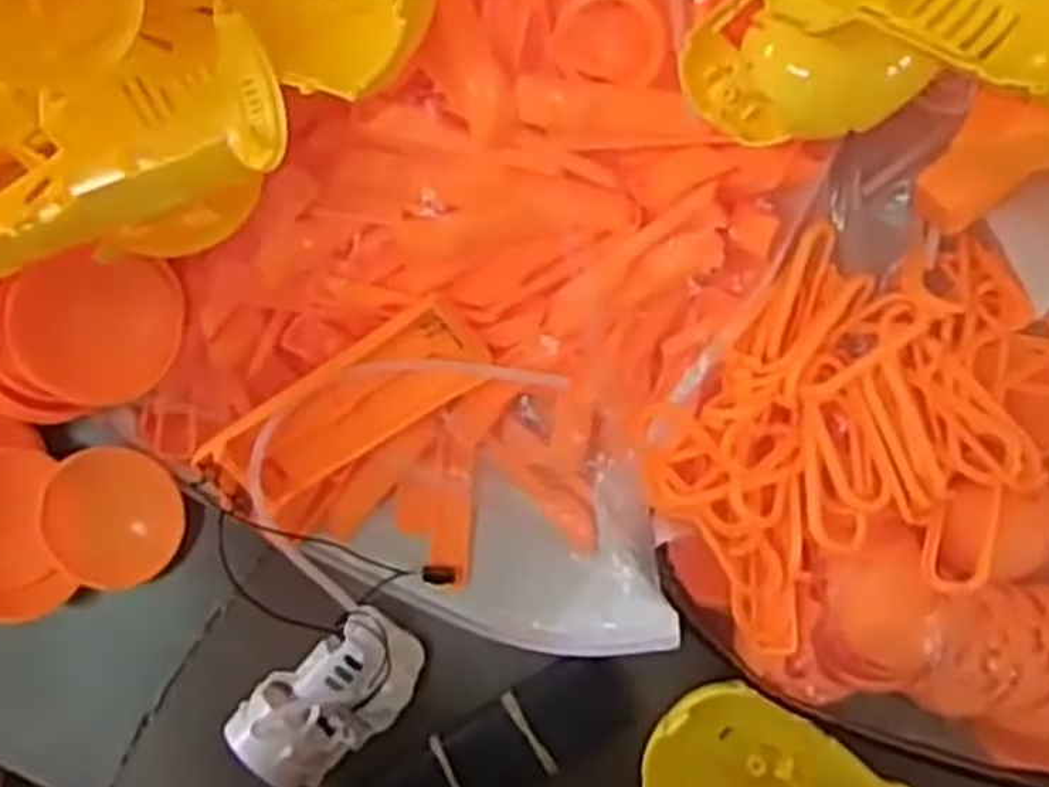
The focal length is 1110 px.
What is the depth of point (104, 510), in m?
0.423
